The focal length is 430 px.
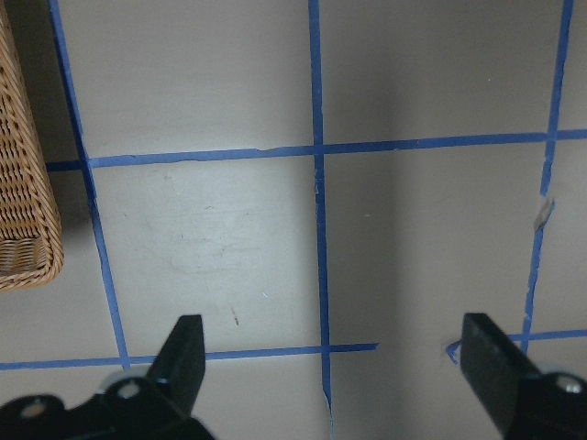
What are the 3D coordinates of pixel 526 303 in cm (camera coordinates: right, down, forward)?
(26.3, 10.0, 50.1)

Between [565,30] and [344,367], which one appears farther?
[344,367]

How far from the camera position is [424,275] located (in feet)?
1.595

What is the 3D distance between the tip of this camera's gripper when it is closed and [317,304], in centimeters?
34.1

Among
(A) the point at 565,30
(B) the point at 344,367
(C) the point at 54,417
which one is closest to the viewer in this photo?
(C) the point at 54,417

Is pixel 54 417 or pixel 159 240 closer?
pixel 54 417

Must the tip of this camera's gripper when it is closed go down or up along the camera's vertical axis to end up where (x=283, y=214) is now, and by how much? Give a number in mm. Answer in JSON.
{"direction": "up", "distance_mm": 44}

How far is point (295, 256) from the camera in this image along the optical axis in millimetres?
476

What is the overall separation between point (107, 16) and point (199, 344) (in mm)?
376

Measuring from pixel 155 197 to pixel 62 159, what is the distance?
0.099m

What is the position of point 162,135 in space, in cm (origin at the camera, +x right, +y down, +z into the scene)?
(-13.9, -8.4, 43.2)

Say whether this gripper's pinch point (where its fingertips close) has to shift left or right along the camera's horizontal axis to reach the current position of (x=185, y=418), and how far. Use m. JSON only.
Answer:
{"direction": "left", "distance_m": 0.034}

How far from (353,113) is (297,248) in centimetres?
15.6

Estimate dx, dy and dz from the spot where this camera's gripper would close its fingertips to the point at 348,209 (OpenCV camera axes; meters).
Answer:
(0.040, -0.048, 0.301)

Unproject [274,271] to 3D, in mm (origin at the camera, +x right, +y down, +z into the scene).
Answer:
(-30, 60, 481)

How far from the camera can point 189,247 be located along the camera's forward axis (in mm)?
470

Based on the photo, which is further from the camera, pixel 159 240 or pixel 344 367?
pixel 344 367

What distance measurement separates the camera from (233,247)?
471mm

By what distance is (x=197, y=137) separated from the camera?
43.3 centimetres

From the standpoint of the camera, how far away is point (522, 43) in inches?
16.23

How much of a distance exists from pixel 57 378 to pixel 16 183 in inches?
9.73

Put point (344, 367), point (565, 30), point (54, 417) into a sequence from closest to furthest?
1. point (54, 417)
2. point (565, 30)
3. point (344, 367)

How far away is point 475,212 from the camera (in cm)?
46.4

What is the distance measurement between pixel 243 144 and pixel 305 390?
311mm

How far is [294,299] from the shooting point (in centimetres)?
49.2

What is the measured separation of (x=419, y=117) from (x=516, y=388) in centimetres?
36.1

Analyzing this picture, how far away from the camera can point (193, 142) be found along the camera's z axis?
435mm
